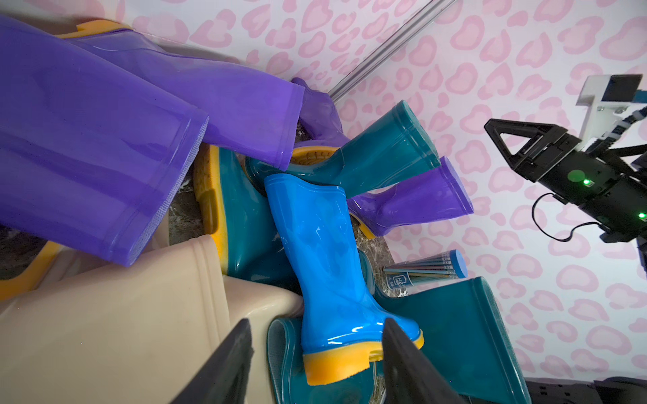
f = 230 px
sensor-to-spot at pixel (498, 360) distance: 32.3 cm
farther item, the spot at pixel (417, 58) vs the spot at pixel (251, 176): The spot at pixel (417, 58)
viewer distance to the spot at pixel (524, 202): 60.1 cm
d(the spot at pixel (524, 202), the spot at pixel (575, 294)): 25.6 cm
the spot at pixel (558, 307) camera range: 61.4 cm
